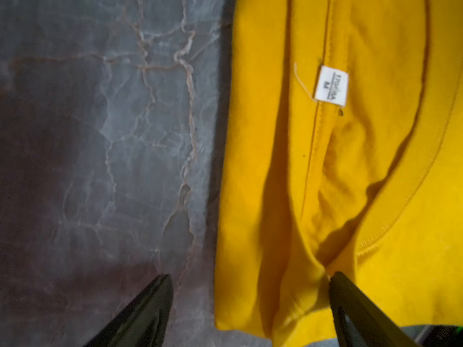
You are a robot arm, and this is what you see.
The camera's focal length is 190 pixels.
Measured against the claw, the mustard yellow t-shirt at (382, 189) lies right.
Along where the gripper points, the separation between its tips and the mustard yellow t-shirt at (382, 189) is 1 in.
